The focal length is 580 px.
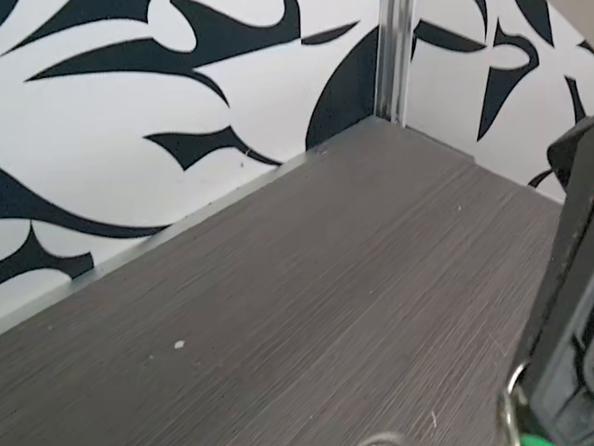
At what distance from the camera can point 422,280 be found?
0.58m

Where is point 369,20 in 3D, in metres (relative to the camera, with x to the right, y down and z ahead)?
(0.094, -0.254, 0.780)

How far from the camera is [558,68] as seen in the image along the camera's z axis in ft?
2.15

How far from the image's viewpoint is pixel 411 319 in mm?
541

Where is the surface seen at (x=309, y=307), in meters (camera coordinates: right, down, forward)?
(0.017, 0.069, 0.561)

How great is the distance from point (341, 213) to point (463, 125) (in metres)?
0.26

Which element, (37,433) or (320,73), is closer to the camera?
(37,433)

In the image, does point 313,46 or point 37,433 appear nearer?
point 37,433

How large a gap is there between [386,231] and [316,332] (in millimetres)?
146

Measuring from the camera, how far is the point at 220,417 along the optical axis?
1.591ft

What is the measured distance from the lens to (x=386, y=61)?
0.82m

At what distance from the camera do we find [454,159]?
741mm

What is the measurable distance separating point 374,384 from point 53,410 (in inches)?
8.63

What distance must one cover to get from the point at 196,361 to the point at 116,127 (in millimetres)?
213

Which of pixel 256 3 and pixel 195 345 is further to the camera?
pixel 256 3

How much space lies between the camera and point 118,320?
56.6 cm

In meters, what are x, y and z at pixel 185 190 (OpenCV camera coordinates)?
(-0.104, -0.035, 0.685)

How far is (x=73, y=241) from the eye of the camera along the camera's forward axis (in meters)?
0.62

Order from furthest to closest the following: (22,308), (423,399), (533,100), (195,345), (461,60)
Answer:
1. (461,60)
2. (533,100)
3. (22,308)
4. (195,345)
5. (423,399)

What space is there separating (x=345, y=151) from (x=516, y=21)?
0.27m

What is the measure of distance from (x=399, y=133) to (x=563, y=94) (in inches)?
9.02

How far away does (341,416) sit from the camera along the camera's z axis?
18.66 inches

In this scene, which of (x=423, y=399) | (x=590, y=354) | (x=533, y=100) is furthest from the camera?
(x=533, y=100)
